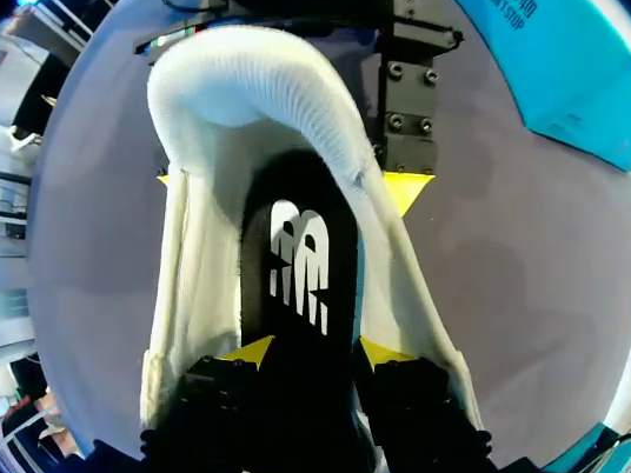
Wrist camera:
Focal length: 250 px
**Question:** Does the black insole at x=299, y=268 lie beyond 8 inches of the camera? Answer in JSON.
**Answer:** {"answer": false}

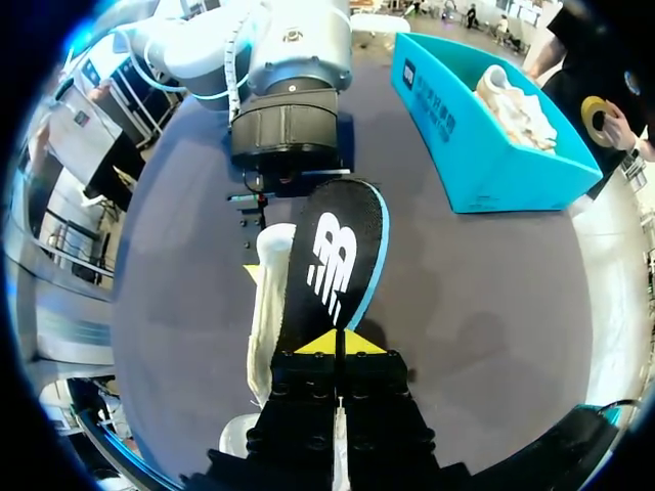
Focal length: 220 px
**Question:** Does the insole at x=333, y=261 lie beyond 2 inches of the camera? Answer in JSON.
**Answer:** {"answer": true}

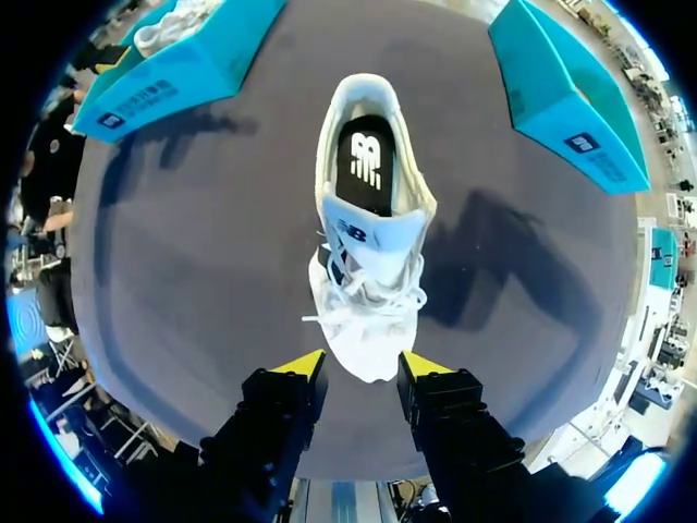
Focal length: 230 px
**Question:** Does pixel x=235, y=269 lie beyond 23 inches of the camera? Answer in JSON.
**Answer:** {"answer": false}

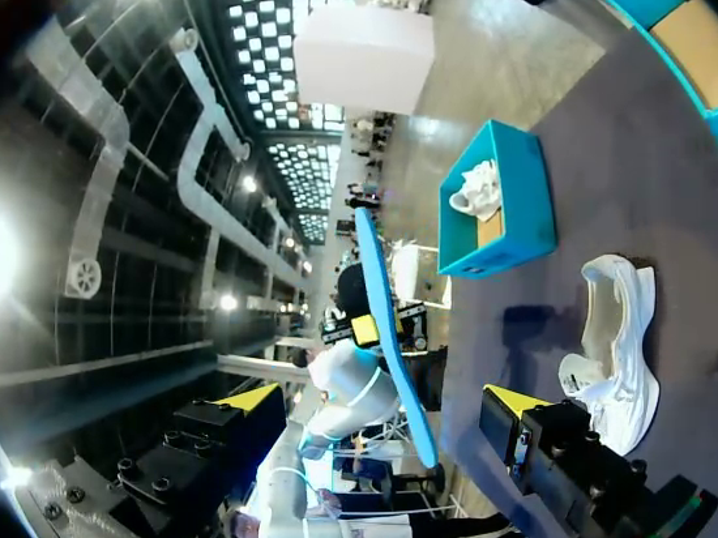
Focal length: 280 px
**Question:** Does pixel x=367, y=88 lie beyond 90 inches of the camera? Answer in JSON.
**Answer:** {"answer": true}

